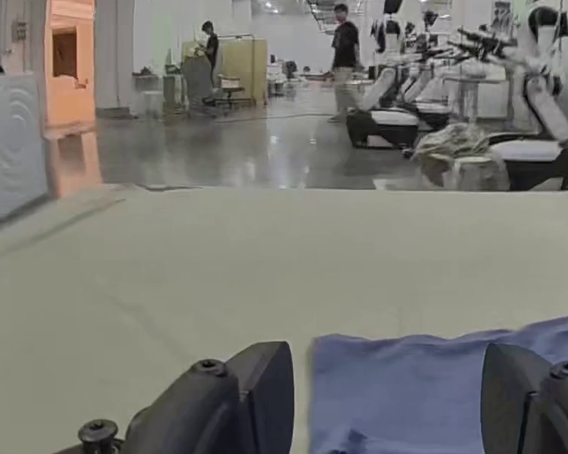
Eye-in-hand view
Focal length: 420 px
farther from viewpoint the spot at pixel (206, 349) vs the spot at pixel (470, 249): spot at pixel (470, 249)
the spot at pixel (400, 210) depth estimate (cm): 92.0
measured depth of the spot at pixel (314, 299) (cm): 58.8
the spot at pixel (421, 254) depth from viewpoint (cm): 69.8
